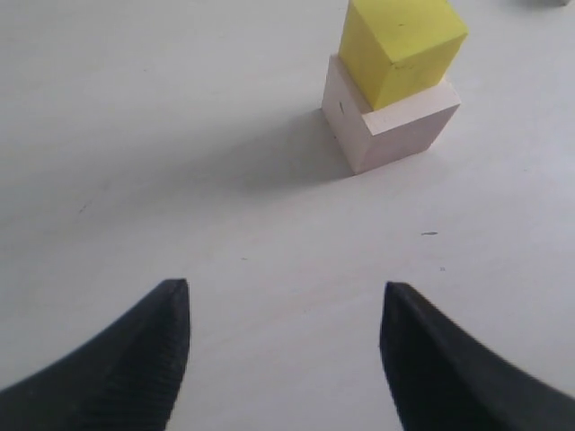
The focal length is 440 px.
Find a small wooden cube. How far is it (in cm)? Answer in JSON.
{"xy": [374, 138], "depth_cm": 34.6}
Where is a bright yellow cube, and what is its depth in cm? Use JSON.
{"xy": [400, 45], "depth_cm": 29.3}
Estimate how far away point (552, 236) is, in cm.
39.1
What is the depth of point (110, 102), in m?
0.431
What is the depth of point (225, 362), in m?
0.348
